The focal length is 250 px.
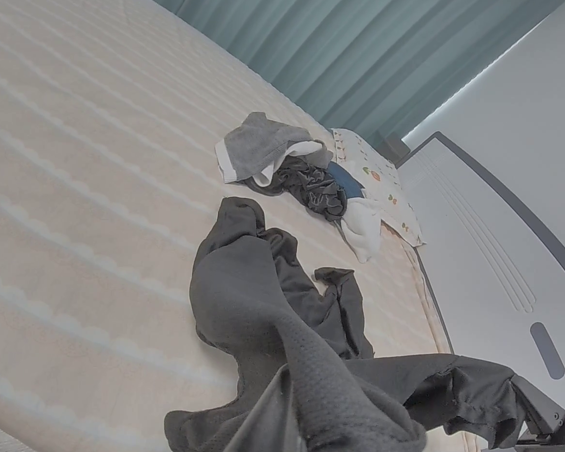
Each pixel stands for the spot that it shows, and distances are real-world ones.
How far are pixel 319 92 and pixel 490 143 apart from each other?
1.069 meters

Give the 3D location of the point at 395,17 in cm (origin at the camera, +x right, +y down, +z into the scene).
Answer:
(63.5, -126.0, 115.2)

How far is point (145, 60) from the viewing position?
552mm

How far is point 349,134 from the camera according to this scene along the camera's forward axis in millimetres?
1244

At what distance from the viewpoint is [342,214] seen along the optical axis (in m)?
0.606

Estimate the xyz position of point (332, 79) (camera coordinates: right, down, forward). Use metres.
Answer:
(0.300, -0.944, 1.458)

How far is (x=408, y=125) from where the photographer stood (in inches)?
61.93

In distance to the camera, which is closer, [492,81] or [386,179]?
[386,179]

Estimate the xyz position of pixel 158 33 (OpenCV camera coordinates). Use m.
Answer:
(-0.456, -0.688, 0.730)

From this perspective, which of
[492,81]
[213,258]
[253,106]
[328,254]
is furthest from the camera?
[492,81]

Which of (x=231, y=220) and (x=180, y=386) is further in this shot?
(x=231, y=220)

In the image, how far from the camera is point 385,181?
931 mm

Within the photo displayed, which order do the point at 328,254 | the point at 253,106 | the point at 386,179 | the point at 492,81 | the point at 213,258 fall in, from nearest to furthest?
the point at 213,258, the point at 328,254, the point at 253,106, the point at 386,179, the point at 492,81

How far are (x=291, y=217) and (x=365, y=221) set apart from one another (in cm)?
19.2

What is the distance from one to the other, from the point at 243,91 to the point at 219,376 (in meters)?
0.898

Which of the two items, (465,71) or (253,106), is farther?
(465,71)

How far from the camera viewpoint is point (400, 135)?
5.318 feet

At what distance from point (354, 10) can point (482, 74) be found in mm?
916

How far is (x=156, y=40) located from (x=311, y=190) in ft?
2.360

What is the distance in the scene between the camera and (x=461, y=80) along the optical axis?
4.222 feet

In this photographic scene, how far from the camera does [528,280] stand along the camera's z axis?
48.5cm

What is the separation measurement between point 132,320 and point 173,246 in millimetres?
110

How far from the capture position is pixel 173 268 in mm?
292
